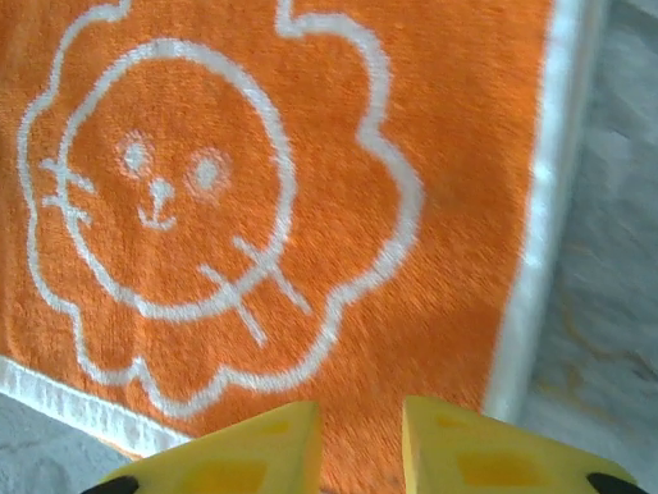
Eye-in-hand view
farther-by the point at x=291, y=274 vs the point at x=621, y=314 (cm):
3.4
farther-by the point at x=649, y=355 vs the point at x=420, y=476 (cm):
4.2
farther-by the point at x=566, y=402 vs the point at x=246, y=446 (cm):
4.9
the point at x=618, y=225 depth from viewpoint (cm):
11.5
